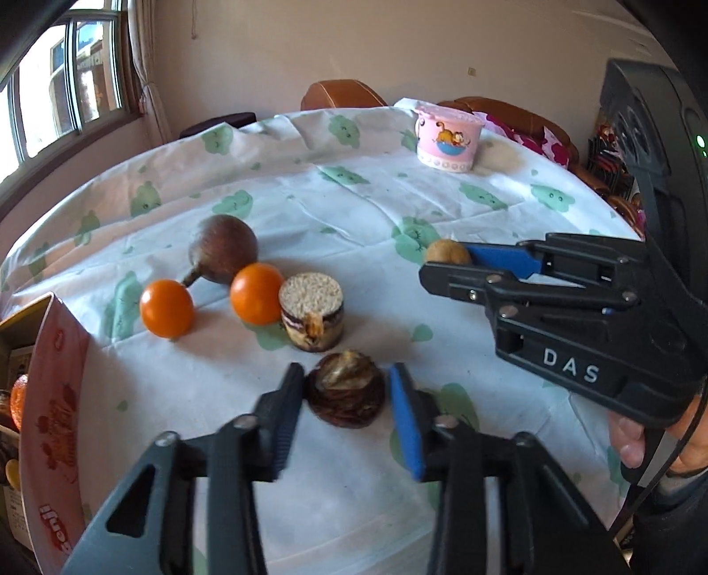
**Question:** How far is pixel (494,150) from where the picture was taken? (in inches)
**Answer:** 13.0 in.

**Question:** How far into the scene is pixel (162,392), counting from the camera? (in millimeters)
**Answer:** 118 mm.

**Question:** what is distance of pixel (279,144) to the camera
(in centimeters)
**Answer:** 29.4 cm.

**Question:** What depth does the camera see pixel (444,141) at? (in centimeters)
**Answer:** 29.4 cm.

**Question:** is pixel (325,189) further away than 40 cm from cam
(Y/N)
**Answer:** N.

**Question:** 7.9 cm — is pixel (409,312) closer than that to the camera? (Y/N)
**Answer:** N.

